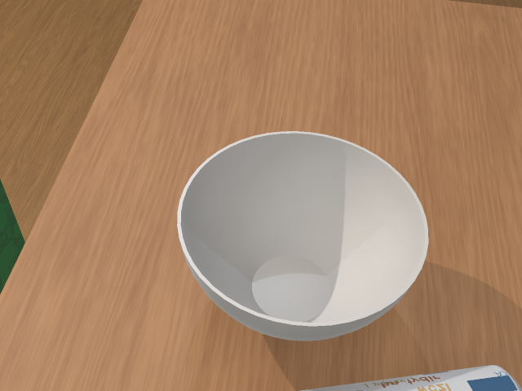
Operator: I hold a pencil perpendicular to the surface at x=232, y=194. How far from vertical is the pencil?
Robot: Approx. 62°.
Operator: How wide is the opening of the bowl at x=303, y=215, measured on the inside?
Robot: Approx. 0.15 m.
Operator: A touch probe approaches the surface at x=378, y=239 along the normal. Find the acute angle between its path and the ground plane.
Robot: Approx. 31°.
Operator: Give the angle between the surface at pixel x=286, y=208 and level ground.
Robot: Approx. 54°.
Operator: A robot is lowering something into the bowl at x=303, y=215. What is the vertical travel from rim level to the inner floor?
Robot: Approx. 0.08 m.
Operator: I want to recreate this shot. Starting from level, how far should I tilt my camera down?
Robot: Approx. 48°.
